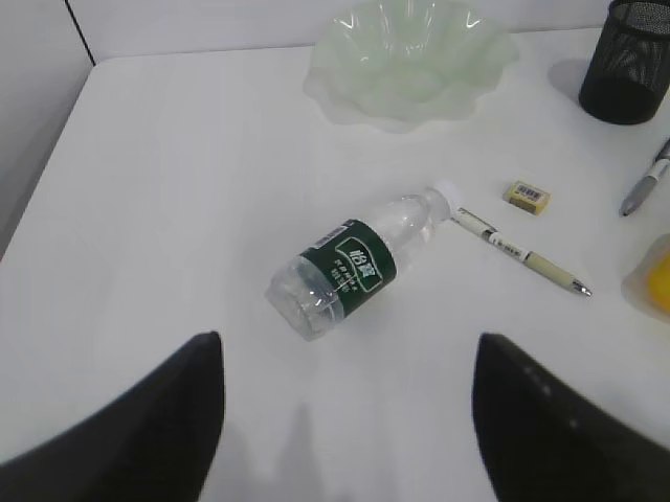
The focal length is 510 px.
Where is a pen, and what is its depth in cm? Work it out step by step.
Position in the image: (473, 224)
Edge pixels: (455, 213), (590, 295)
Apparent size = sqrt((590 - 455)^2 + (295 - 213)^2) = 158 px
Real size ≈ 12.6 cm
Distance from the camera = focal length * real size / apparent size = 510 * 12.6 / 158 = 40.7 cm
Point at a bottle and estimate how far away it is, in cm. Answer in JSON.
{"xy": [350, 266], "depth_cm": 36.7}
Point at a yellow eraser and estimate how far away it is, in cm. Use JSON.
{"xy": [521, 194], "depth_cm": 46.4}
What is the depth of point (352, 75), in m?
0.584
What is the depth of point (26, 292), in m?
0.431
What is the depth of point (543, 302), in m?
0.403
